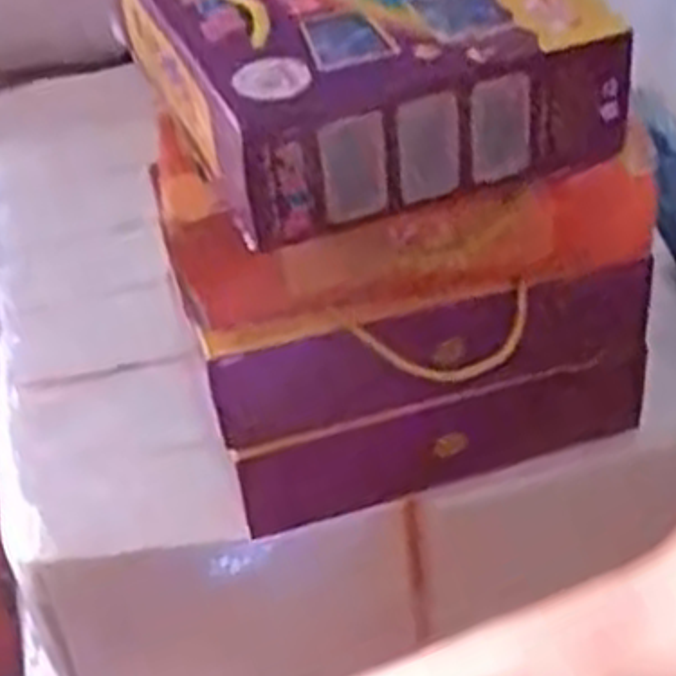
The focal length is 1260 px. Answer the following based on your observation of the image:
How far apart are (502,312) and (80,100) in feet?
2.293

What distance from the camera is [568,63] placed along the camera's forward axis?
0.591 m

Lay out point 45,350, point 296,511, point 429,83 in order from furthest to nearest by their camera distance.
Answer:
point 45,350 > point 296,511 > point 429,83

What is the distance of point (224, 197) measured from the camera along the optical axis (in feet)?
2.047

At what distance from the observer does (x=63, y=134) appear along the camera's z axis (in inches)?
48.98

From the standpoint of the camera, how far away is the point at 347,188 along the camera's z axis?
0.583m

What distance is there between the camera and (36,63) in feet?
4.153

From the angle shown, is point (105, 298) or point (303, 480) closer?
point (303, 480)

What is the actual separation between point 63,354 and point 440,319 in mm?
324

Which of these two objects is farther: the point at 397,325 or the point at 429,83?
the point at 397,325

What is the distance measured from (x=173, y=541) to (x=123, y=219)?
1.091 ft

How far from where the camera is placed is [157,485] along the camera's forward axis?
30.48 inches

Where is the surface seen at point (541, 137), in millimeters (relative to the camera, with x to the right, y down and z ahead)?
(98, -96, 605)

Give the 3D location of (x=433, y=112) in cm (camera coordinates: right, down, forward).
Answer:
(4.4, -10.1, 57.3)

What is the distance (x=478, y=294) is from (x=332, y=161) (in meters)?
0.141

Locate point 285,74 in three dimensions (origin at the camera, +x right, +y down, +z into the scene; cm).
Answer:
(-2.2, -11.6, 57.0)

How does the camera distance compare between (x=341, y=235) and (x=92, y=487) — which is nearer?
(x=341, y=235)

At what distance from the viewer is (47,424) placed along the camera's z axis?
2.739 feet

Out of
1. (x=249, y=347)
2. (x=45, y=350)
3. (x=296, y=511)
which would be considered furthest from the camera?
(x=45, y=350)

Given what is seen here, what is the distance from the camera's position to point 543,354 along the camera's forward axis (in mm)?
713

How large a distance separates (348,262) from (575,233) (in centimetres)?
12.4

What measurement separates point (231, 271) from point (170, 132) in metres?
0.095

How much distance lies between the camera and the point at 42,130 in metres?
1.244
